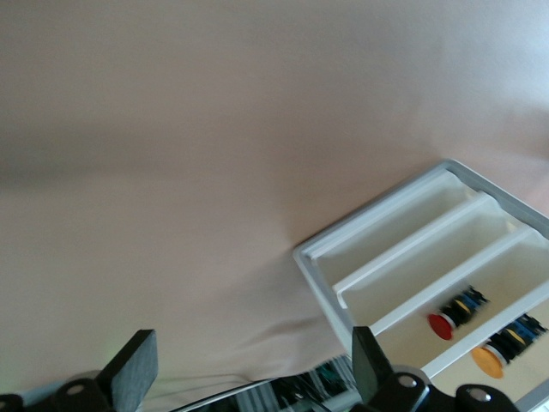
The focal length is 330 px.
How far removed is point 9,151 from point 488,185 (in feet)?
1.76

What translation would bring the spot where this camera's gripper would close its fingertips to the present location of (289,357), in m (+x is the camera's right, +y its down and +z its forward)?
(0.038, 0.268, 0.576)

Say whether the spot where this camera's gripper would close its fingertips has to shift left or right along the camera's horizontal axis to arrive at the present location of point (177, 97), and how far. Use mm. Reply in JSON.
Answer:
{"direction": "left", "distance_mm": 76}

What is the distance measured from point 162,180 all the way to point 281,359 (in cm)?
54.8

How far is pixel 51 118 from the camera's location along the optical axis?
10.16 inches

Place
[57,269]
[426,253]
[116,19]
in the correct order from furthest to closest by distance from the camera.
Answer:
[426,253], [57,269], [116,19]

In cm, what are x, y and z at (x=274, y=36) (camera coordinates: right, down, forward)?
(-0.2, -15.1, 28.9)

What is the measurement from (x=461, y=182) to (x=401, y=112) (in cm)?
15.9

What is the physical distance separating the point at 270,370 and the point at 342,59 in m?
0.66

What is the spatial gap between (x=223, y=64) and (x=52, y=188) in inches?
7.33

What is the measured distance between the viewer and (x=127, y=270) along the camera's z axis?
1.273 ft

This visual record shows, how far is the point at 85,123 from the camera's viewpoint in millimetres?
270

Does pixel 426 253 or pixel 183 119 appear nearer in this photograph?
pixel 183 119

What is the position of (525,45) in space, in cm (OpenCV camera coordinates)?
(31.8, -21.0, 42.2)

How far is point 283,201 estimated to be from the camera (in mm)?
422

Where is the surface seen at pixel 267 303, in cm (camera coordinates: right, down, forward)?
(-1.7, 15.7, 55.7)

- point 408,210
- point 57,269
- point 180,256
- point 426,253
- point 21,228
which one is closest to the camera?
point 21,228

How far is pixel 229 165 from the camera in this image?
13.95 inches

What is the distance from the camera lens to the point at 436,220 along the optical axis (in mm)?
450

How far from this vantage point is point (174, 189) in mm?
345

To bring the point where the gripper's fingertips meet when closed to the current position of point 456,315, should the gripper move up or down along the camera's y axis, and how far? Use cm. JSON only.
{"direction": "down", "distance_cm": 7.4}

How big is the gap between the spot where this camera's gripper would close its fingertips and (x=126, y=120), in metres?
0.22

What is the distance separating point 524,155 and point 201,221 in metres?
0.59

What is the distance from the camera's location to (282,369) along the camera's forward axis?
2.517 ft

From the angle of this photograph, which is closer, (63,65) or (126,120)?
(63,65)

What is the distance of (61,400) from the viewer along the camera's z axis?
0.321ft

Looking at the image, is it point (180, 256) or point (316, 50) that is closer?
point (316, 50)
